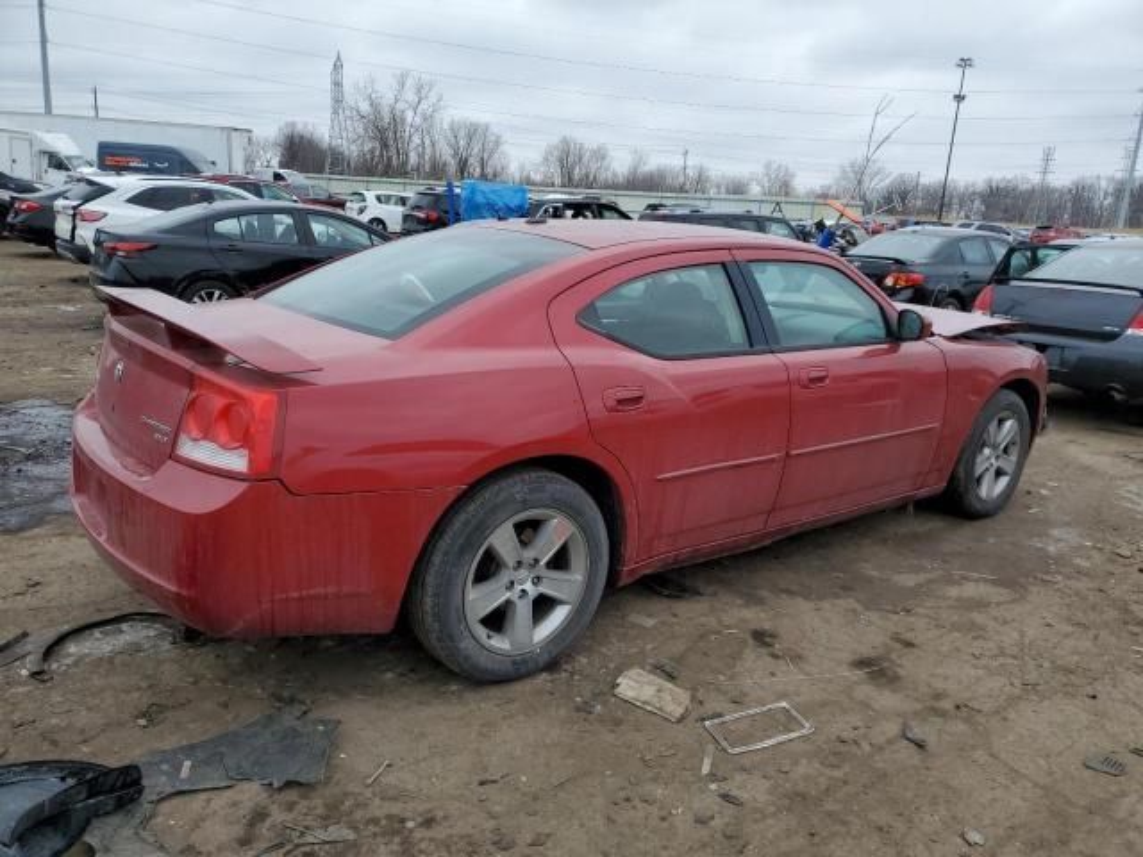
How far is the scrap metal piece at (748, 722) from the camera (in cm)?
300.2
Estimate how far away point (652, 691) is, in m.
3.150
